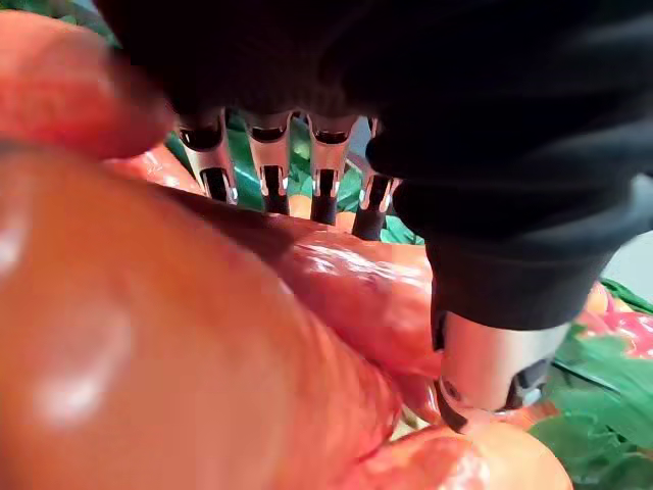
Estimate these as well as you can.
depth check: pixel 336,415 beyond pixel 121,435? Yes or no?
Yes.
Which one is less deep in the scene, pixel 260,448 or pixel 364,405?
Comparing pixel 260,448 with pixel 364,405, the nearer to the camera is pixel 260,448.
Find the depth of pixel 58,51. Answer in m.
Pixel 58,51 sits 0.070 m from the camera.
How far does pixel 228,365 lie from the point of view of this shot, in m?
Seen from the camera, pixel 228,365 lies at a depth of 0.081 m.
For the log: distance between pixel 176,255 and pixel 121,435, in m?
Going straight from pixel 176,255 to pixel 121,435 covers 0.039 m.
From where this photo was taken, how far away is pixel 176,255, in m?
From where the picture was taken, pixel 176,255 is about 0.064 m away.
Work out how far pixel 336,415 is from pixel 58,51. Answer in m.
Between pixel 336,415 and pixel 58,51, the distance is 0.127 m.
